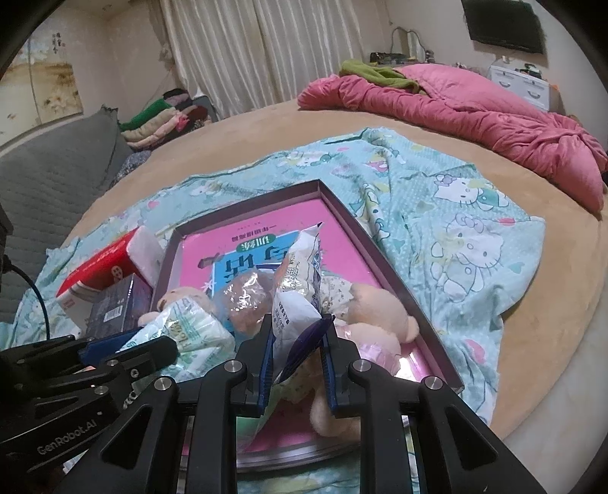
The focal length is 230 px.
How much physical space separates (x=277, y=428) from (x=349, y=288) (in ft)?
0.363

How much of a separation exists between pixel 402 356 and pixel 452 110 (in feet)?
2.155

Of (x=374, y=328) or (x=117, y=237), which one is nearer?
(x=374, y=328)

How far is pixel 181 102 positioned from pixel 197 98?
29.6 centimetres

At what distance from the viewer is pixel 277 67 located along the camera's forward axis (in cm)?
200.6

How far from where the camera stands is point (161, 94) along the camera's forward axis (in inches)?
70.56

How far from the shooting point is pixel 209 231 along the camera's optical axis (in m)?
0.320

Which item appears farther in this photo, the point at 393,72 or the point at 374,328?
the point at 393,72

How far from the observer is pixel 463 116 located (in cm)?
40.0

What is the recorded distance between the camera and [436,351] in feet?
0.424

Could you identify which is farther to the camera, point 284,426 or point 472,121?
point 472,121

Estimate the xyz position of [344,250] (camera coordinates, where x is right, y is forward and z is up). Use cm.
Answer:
(4.7, 24.7, 1.1)

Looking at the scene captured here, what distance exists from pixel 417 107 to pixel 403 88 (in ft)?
0.850

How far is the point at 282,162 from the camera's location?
18.85 inches

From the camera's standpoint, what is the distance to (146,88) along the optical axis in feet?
5.469

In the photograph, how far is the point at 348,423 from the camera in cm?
9.5

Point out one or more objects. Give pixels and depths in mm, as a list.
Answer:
- peach bear (376,315): 135 mm
- cartoon-print sheet (456,213): 244 mm

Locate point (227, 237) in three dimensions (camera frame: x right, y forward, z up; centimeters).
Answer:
(-9.7, 30.3, 3.0)
